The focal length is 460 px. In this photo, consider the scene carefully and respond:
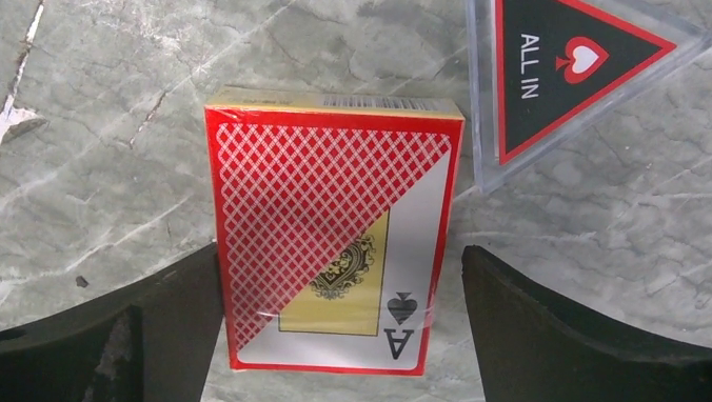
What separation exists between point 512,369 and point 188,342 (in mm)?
77

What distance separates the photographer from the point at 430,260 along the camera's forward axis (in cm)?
13.3

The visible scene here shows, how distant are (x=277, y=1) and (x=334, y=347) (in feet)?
0.344

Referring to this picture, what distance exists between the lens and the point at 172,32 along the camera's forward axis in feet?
0.404

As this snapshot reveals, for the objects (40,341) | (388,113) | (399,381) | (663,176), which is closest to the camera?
(40,341)

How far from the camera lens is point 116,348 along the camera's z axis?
0.081 metres

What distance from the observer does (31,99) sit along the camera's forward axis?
13.2cm

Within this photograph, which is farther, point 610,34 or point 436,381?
point 436,381

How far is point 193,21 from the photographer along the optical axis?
12.2 cm

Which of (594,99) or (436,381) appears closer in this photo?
(594,99)

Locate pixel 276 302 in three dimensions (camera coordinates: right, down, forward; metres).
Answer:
(-0.024, 0.031, 0.140)

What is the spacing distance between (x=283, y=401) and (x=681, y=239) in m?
0.163

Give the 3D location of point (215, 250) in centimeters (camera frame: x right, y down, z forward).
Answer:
(-4.1, 1.5, 13.5)

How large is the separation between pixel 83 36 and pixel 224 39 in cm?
3.8

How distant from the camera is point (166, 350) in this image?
102mm

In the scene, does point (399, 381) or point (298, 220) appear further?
point (399, 381)

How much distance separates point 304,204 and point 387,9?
0.056 m

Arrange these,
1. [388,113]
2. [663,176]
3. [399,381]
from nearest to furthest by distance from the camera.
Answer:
[388,113] < [663,176] < [399,381]

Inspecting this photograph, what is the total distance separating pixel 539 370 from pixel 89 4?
0.453 ft

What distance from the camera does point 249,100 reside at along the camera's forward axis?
119mm

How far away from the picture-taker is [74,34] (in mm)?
123

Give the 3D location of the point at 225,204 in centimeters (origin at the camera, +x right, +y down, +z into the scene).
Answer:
(-3.5, 0.1, 12.4)

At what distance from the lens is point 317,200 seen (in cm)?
12.3
